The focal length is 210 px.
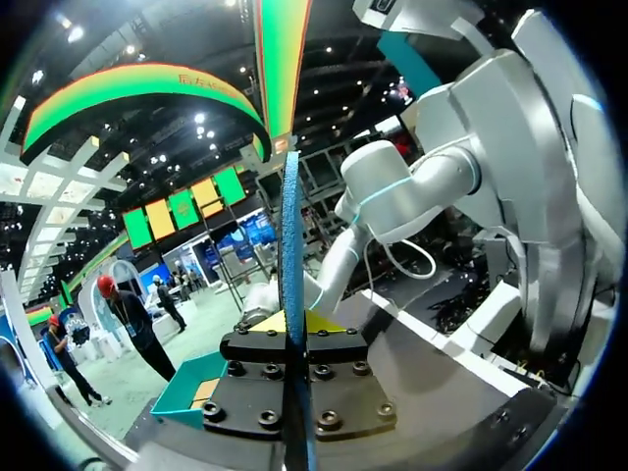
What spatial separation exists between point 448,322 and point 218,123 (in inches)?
246.98

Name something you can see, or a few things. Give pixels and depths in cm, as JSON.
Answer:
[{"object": "insole", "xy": [291, 236], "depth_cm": 9.2}]

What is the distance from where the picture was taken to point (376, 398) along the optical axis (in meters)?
0.052

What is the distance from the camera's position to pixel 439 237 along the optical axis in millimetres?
2614

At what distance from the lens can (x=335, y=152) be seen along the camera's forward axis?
2368mm

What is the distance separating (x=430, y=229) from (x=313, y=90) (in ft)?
16.985

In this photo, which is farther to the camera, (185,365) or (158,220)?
(158,220)

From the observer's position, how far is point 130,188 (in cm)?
486.4

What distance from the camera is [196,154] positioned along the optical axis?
5543 mm

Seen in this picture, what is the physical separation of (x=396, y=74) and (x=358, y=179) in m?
7.736

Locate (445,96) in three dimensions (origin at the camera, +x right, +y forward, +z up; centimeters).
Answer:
(30.3, 30.0, 30.1)

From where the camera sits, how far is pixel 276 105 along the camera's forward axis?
15.600ft

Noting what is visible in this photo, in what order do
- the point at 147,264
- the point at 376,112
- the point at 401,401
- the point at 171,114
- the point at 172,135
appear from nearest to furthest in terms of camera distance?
1. the point at 401,401
2. the point at 171,114
3. the point at 172,135
4. the point at 147,264
5. the point at 376,112

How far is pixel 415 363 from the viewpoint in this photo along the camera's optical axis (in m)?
0.427

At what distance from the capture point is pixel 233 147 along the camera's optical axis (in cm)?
621.7

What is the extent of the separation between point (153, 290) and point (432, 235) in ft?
23.535

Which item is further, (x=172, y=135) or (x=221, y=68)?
(x=172, y=135)

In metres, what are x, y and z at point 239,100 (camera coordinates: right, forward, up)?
(-1.669, 4.195, 3.340)
